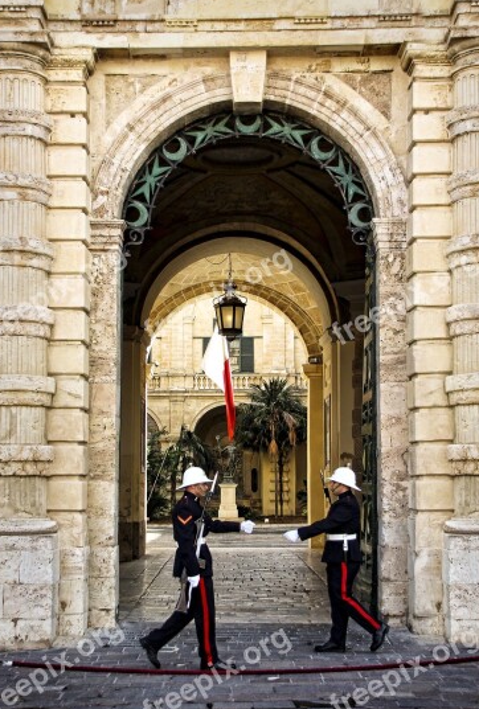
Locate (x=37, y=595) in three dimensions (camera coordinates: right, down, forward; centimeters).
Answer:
(-162, 194, 926)

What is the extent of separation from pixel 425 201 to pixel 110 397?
3.28m

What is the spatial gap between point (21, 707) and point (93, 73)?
5755 millimetres

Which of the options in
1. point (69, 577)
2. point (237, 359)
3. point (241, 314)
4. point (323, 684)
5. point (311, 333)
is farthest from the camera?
point (237, 359)

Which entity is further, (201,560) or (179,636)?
(179,636)

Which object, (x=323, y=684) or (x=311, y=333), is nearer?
(x=323, y=684)

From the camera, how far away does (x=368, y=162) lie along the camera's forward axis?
10385 millimetres

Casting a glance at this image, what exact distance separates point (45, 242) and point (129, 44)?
1.97 metres

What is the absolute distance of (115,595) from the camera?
33.2 feet

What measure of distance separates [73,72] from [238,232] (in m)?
7.62

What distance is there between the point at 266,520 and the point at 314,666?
3403cm

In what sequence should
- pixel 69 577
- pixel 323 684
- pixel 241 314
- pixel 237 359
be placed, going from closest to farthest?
pixel 323 684 < pixel 69 577 < pixel 241 314 < pixel 237 359

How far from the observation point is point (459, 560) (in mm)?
9302

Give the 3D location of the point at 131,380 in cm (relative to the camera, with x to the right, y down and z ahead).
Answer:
(-160, 38, 1700)

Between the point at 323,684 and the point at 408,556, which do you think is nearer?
the point at 323,684

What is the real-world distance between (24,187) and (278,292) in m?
13.1

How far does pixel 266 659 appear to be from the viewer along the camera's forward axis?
28.4 ft

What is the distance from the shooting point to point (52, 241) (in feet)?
32.9

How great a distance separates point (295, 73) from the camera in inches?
411

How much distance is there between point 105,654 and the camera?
8.96m

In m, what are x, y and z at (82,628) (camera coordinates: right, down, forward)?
(-1.32, 2.31, 9.66)

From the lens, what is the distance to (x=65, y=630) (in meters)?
9.62

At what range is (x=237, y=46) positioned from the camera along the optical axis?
1024cm
